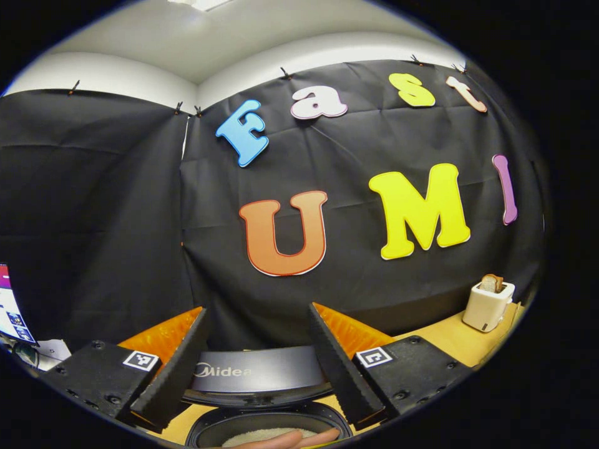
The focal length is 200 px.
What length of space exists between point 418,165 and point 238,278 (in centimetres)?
72.1

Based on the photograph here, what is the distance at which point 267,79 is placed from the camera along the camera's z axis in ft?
2.383

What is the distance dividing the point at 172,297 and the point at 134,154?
670 mm

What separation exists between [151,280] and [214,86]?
133.7 centimetres

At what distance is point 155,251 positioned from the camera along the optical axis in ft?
1.892

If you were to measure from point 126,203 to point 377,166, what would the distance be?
2.861 ft

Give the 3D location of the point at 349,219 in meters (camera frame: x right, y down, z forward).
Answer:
(0.153, -0.018, 0.585)

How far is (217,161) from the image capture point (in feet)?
2.391

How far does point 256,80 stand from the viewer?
0.787 metres

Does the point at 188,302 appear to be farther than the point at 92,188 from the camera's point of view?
Yes

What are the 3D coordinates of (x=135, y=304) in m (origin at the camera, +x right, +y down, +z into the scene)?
(-0.547, 0.325, 0.456)

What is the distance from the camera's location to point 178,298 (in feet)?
1.959

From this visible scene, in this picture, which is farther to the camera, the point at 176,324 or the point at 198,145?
the point at 198,145

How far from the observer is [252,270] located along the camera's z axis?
62.7cm

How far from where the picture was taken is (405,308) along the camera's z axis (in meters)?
0.518

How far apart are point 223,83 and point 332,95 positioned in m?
0.811

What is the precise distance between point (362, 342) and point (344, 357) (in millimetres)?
19

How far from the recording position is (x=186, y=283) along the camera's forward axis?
25.34 inches

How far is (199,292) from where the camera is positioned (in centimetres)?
64.7

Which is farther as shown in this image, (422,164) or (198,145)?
(198,145)

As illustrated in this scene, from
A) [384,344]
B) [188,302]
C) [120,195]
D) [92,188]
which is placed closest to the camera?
[384,344]

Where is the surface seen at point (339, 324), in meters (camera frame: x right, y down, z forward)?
(0.029, 0.072, 0.112)

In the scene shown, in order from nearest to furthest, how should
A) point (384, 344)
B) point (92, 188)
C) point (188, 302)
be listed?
point (384, 344) → point (92, 188) → point (188, 302)
